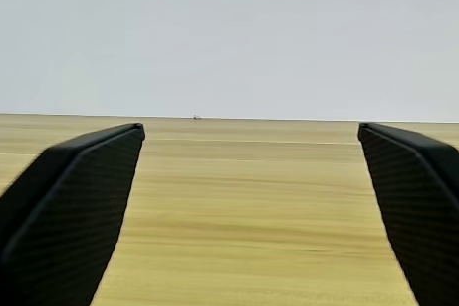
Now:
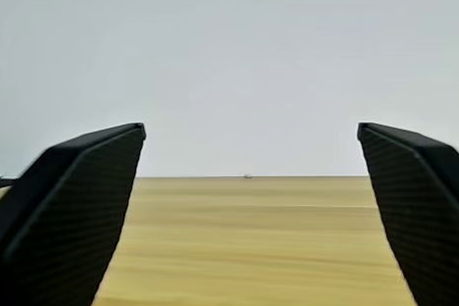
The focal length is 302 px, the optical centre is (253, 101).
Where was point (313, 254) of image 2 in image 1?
[256, 178]
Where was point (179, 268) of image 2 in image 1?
hidden
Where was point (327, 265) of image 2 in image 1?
[268, 187]
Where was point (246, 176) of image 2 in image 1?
[195, 118]
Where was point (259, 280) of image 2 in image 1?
[202, 198]
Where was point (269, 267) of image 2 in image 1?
[213, 188]
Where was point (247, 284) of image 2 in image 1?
[190, 201]
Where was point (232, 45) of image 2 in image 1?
out of view
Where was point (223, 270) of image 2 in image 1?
[167, 191]
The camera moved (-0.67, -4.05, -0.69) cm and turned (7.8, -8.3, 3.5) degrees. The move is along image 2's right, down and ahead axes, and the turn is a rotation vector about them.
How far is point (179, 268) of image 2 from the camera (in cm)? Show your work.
In image 1: hidden, so can't triangulate
Estimated depth ≈ 36.8 cm
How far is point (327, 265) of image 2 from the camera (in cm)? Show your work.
In image 1: (268, 187)
Lens distortion: small
Without the rotation = (268, 187) rotated by (-7.8, 8.3, -3.5) degrees = (321, 233)
Disparity in y = 233 − 265 = -32 px
Pixels from centre = 233 − 101 = 132 px
Depth = (focal length × move down − pixels from centre × move ahead) / disparity = (302 × (-4.05) − 132 × (-0.69)) / (-32) = (-1223.1 − (-91.08)) / (-32) = -1132.02 / (-32) = 35.4 cm
